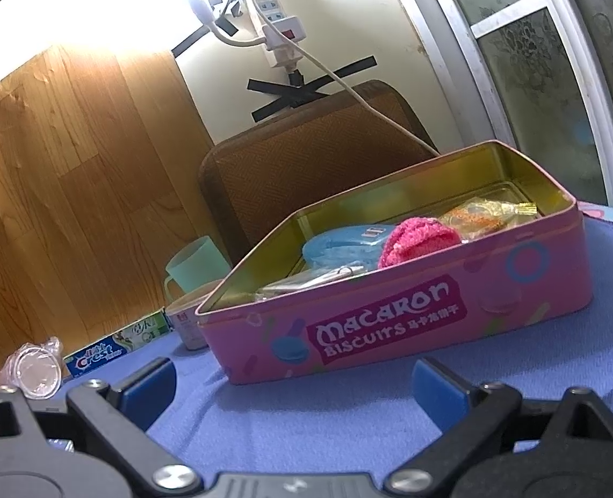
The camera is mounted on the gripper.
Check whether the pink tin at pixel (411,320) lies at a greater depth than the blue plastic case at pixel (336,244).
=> No
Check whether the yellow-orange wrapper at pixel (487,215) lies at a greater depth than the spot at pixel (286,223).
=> No
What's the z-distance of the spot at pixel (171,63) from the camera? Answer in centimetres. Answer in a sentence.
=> The z-distance from the camera to the spot at pixel (171,63) is 57.3 centimetres.
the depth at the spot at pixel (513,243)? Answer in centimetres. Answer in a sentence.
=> The spot at pixel (513,243) is at a depth of 21.3 centimetres.
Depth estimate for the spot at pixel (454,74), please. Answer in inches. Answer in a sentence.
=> The distance from the camera to the spot at pixel (454,74) is 24.1 inches.
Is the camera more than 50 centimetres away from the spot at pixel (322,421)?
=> No
